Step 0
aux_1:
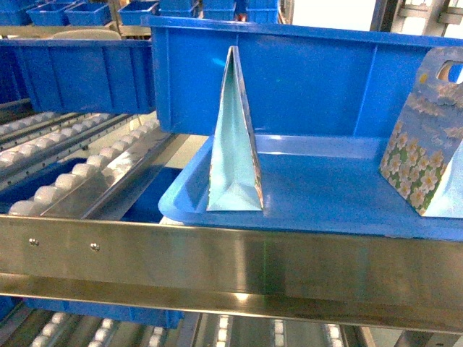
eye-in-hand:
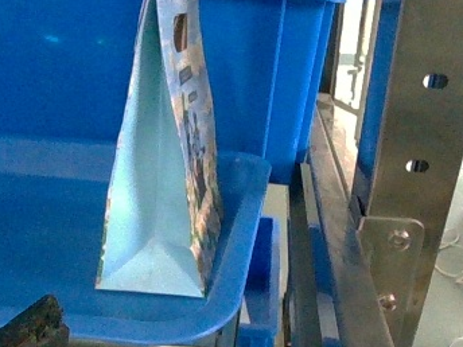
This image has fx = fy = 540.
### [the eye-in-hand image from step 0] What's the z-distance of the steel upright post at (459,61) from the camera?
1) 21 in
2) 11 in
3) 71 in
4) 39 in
2

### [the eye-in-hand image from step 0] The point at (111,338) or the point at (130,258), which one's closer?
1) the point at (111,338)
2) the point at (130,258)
1

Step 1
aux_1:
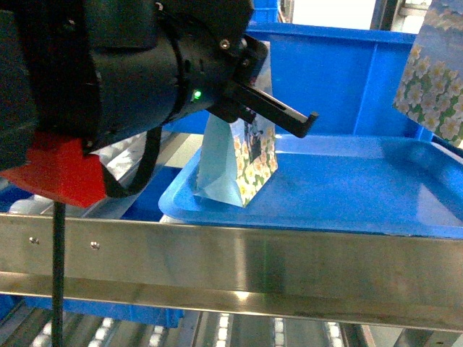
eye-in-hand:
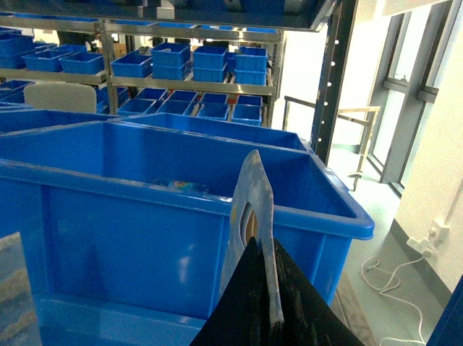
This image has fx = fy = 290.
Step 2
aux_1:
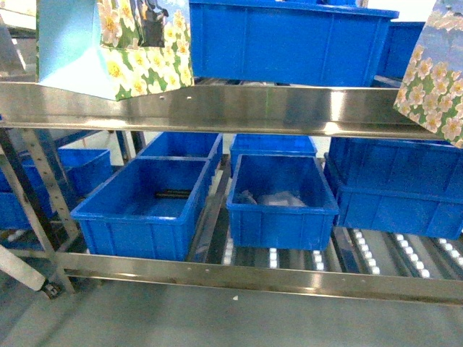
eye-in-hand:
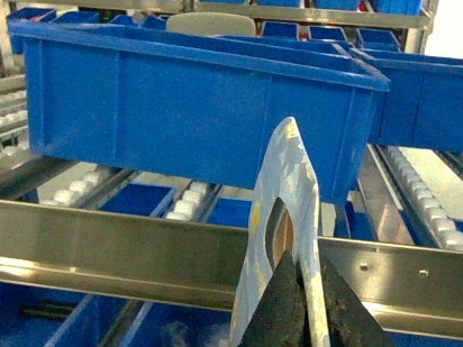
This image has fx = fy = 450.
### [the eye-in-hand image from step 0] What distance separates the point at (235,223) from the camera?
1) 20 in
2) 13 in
2

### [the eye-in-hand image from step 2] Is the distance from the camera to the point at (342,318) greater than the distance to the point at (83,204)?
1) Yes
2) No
2

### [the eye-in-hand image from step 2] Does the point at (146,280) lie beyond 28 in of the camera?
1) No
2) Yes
1

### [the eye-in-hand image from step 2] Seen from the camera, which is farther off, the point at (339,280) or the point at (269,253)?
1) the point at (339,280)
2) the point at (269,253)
2

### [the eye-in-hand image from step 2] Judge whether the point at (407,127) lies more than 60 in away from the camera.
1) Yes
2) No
2

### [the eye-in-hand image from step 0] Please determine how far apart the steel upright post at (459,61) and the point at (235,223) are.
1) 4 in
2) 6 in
2

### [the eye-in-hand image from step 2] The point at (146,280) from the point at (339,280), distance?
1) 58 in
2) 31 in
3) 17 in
3

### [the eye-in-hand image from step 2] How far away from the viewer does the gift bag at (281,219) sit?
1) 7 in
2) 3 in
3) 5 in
3

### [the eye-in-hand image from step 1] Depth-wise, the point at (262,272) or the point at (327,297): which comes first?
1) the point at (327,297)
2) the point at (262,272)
2

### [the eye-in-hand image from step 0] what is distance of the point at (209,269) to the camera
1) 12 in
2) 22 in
1

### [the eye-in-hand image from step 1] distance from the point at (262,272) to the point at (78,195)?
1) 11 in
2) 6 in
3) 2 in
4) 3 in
1

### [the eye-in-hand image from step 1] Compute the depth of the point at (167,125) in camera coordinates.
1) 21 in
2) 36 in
2

